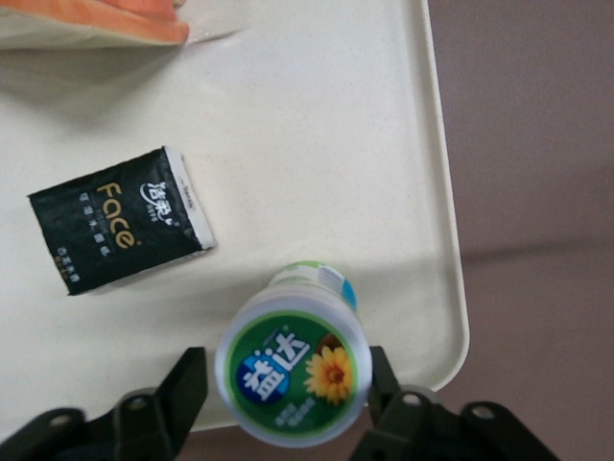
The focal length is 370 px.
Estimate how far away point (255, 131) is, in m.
0.20
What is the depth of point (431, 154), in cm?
20.0
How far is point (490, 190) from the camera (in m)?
0.20
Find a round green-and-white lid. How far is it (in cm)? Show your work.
Position in the image: (291, 372)
Endpoints: (215, 366), (370, 366)
Apparent size = 370 - 215 = 155 px
Real size: about 5.6 cm
Distance = focal length * real size / apparent size = 370 * 5.6 / 155 = 13.4 cm
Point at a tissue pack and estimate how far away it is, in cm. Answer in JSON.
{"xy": [120, 221], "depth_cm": 17.6}
